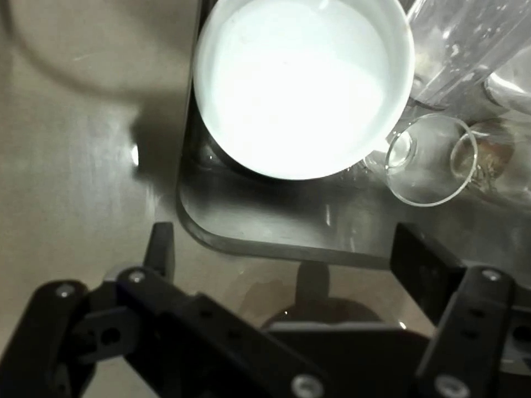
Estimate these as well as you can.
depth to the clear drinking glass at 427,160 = 39.7 cm.
